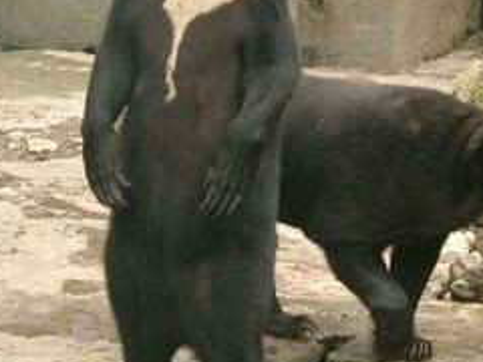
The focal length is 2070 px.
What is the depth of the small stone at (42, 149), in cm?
836.7
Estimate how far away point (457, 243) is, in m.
7.064
